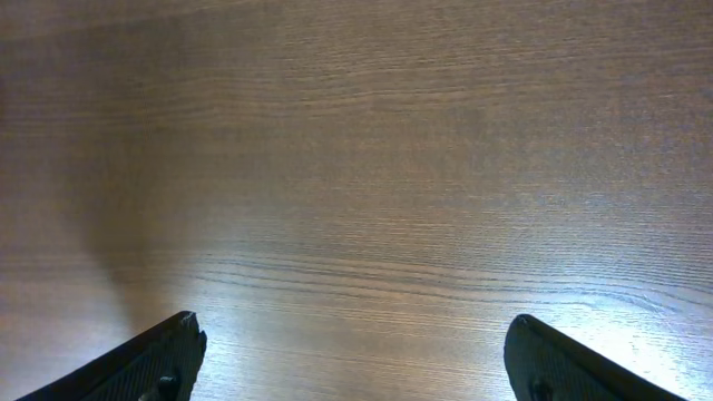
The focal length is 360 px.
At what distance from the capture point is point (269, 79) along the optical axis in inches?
13.28

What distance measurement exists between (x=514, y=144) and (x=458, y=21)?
0.363ft

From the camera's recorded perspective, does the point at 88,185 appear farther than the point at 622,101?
Yes

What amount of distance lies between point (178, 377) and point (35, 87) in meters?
0.47

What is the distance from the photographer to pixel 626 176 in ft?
0.93

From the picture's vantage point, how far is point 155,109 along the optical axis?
0.37 meters

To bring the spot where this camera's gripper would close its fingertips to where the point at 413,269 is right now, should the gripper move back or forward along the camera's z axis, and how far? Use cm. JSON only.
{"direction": "forward", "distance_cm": 23.7}

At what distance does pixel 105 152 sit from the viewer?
0.39 meters

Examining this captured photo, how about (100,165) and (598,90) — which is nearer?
(598,90)

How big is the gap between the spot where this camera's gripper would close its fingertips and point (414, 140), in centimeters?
24.3

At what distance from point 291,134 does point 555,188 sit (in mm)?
234

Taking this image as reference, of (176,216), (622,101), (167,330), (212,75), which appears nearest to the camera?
(167,330)

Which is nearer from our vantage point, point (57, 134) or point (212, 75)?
point (212, 75)

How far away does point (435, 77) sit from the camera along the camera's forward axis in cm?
30.5

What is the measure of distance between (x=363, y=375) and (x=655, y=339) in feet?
0.83

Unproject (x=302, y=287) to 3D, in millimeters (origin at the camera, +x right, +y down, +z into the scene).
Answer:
(-51, 88, 360)

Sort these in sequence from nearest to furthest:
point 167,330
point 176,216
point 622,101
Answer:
point 167,330 < point 622,101 < point 176,216

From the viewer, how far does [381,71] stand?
12.36 inches

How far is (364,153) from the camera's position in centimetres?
32.7

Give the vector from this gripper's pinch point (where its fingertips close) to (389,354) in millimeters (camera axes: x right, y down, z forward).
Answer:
(35, 116, 255)

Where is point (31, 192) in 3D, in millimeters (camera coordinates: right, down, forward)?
(-378, -8, 420)

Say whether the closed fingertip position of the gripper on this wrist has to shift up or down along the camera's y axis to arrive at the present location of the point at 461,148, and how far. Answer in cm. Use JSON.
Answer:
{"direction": "up", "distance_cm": 7.8}

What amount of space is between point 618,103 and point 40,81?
1.857ft

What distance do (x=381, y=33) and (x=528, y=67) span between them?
0.12m

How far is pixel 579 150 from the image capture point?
11.32 inches

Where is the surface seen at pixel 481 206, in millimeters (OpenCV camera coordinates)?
(110, 6, 311)

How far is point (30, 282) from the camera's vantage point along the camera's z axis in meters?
0.44
